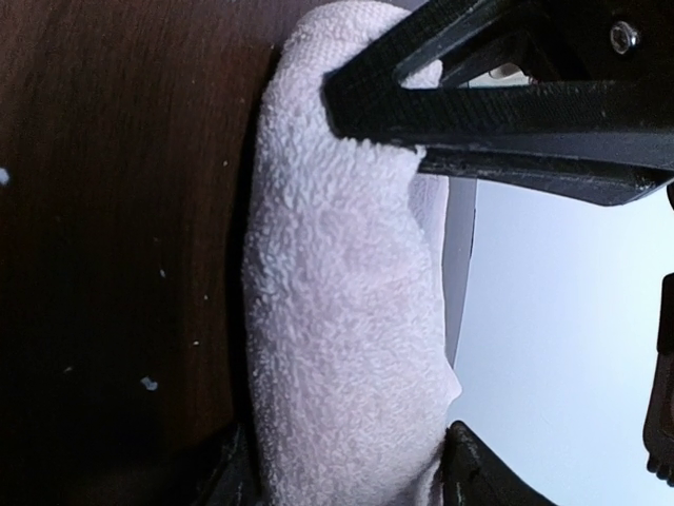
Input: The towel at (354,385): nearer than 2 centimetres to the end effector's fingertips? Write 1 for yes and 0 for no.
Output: 0
